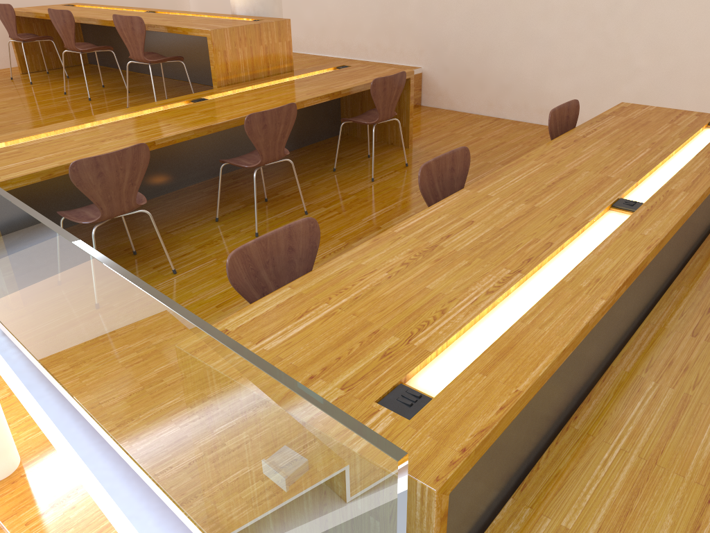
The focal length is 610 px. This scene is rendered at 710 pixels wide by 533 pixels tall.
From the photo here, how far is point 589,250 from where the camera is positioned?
200cm

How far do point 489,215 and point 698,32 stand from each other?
3.43 meters

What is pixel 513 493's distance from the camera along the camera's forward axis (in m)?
1.54

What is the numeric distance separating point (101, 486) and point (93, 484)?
12 centimetres

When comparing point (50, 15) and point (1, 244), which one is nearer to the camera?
point (1, 244)

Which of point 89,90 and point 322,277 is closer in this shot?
point 322,277

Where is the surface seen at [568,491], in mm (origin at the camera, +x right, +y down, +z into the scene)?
(519, 545, 1493)

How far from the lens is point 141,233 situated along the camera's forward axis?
3.60 meters

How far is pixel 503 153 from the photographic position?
189 inches

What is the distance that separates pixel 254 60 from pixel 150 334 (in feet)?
11.3

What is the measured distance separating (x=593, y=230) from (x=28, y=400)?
2.42 meters

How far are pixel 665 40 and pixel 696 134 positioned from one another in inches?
78.3

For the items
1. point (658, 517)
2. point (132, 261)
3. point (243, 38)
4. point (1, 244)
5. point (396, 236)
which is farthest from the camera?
point (243, 38)

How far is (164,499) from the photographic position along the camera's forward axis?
74.9 inches

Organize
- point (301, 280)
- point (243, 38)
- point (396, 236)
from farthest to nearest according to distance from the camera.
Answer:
point (243, 38) → point (396, 236) → point (301, 280)

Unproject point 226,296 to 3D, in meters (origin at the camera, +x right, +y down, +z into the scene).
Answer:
(-0.61, 0.14, 2.93)

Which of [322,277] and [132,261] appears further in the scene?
[132,261]

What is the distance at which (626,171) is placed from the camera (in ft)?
8.49

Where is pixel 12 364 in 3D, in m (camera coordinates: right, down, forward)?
(-1.53, 0.44, 2.75)

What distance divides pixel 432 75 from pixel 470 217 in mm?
4262

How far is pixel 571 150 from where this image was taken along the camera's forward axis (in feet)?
9.41

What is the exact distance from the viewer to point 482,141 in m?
5.12

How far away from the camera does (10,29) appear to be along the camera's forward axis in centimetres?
566
